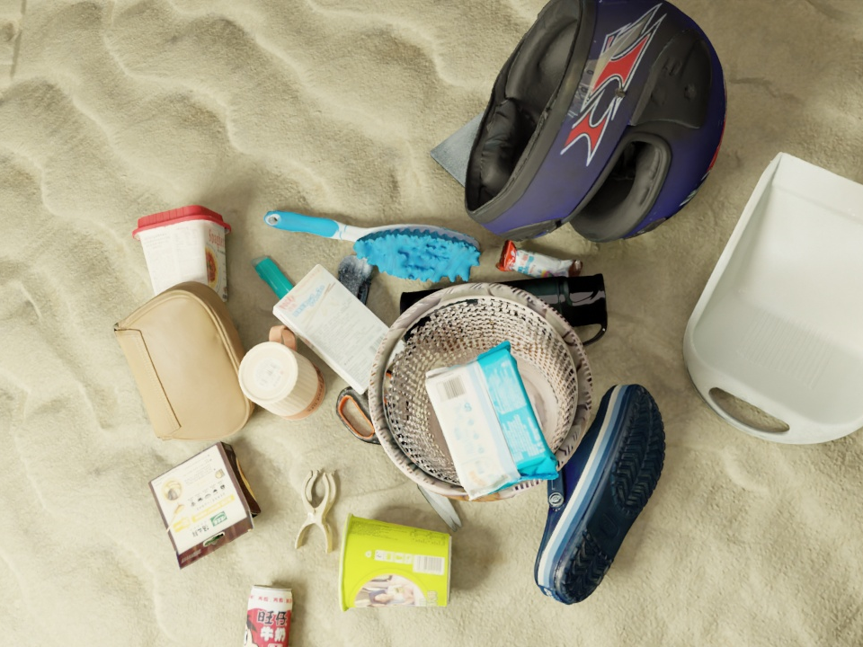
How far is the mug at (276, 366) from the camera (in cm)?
104.8
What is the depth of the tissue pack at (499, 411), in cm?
78.8
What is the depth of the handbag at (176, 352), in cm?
107.0
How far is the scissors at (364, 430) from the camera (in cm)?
101.9
